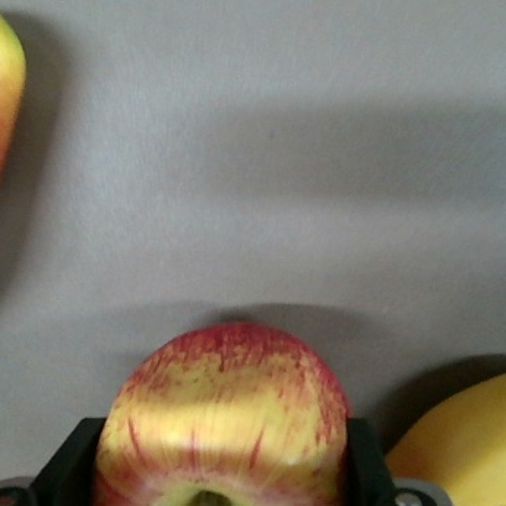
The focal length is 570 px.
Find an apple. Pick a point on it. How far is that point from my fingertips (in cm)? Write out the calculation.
Where the fingertips would meet: at (223, 463), depth ≈ 16.4 cm
Apple: at (221, 457), depth ≈ 13.2 cm
Ahead = object depth − fingertip depth = 13.2 − 16.4 = -3.2 cm
Right of the fingertips ≈ 0.2 cm
Down from the fingertips ≈ -1.4 cm
Total distance = √(ahead² + right² + down²) = √((-3.2)² + 0.2² + (-1.4)²) = 3.5 cm
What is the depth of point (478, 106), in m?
0.177
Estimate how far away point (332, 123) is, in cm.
18.1
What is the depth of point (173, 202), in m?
0.188
